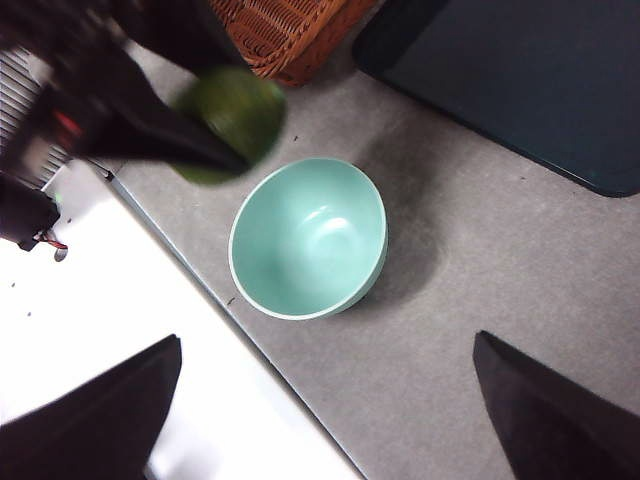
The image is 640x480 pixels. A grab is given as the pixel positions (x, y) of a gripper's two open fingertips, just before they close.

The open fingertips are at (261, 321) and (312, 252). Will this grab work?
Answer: Yes

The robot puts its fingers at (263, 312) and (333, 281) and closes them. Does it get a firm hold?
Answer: No

